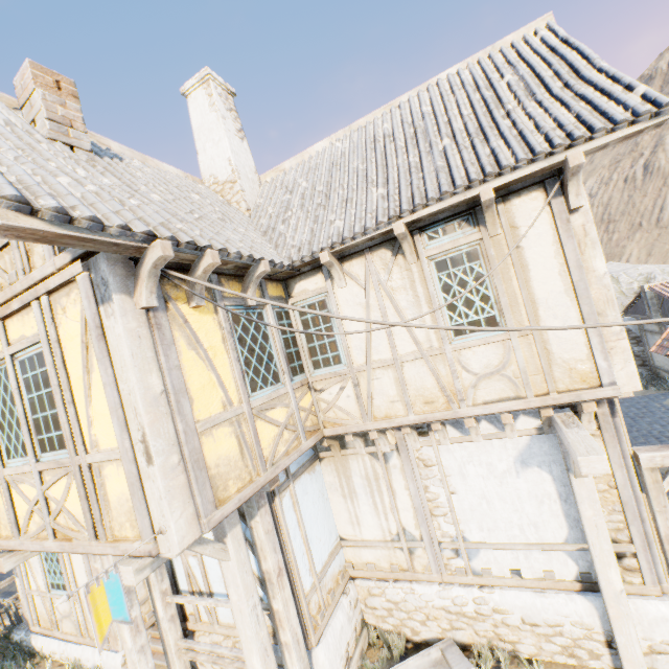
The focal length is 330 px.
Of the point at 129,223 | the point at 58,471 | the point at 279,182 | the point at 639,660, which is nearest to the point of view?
the point at 129,223

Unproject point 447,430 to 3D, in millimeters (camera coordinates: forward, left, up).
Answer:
(5660, -1919, -1618)

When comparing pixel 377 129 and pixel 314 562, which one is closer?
pixel 314 562

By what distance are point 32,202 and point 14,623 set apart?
13.2m

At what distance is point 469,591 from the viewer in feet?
18.3

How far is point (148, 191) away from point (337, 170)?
3.50 meters

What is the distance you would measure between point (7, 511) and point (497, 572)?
7296 mm

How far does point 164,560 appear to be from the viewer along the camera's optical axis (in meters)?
3.57

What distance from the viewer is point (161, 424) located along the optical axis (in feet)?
11.0

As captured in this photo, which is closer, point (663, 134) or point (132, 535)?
point (132, 535)

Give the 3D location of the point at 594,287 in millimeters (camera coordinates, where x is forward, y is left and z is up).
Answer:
(4273, -3319, 594)

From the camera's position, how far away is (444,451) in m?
5.71

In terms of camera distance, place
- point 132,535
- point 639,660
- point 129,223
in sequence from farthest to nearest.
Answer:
point 639,660
point 132,535
point 129,223

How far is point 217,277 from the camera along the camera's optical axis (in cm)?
458

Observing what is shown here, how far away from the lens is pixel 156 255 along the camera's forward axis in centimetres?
324

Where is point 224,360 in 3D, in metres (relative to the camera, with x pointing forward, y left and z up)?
(4.30, 1.42, -0.33)

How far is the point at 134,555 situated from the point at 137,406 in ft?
5.02

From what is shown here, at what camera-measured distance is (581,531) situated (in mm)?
4992

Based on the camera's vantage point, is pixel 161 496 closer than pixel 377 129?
Yes

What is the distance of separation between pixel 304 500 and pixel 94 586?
12.3 ft

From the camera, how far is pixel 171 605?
614 centimetres

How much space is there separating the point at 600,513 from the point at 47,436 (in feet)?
23.1

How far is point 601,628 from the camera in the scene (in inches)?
189
